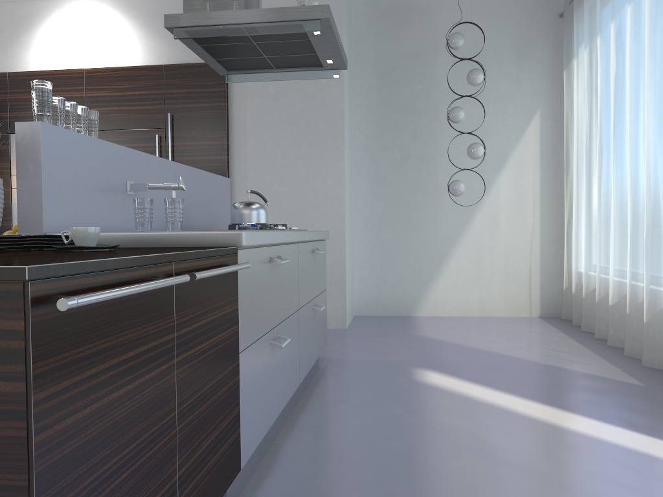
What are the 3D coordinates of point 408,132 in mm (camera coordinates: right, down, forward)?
(809, -1225, 6054)

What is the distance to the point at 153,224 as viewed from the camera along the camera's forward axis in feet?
9.55

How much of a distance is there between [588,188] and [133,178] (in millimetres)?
3835

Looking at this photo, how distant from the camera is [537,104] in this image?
588 cm

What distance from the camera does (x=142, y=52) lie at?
217 inches

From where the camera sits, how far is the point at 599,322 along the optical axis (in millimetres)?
4639

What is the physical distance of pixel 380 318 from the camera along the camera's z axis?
5.94m

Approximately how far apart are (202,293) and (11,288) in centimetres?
75

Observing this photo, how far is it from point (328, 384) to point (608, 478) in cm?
168

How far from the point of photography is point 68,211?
218 cm

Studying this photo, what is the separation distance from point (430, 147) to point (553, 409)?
367 centimetres

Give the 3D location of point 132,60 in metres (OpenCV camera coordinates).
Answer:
(-1.91, -1.81, 5.51)

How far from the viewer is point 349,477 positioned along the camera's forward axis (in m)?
2.10

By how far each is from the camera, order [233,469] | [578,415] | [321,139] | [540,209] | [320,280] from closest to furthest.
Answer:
[233,469]
[578,415]
[320,280]
[321,139]
[540,209]

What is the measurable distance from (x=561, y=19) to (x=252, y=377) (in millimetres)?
5345

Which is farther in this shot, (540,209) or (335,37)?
(540,209)

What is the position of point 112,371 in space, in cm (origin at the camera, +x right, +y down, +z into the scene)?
(-42, 24, 110)

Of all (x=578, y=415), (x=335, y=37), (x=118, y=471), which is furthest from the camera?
(x=335, y=37)

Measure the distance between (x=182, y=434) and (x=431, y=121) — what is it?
16.8 ft

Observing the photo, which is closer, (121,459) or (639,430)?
(121,459)

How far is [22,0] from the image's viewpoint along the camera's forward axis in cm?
563

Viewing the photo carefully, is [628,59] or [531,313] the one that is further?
[531,313]

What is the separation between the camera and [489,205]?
597cm
